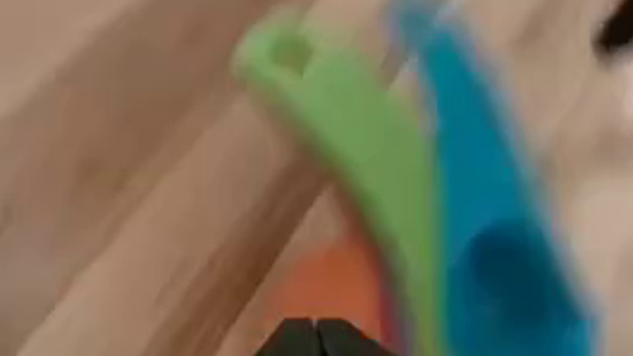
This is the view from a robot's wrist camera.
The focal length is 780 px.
| proximity winner the surface at [111, 261] vs the surface at [209, 13] | The surface at [111, 261]. |
| the surface at [390, 87] depth from viewpoint | 0.31 m. |
| depth reading for the surface at [220, 302] | 0.23 m. |
| measured distance the surface at [220, 302] to the surface at [194, 182] | 0.04 m. |
| range to the surface at [483, 187] | 0.21 m. |
| camera range to the surface at [598, 118] | 0.43 m. |
| the surface at [194, 182] camera range | 0.23 m. |
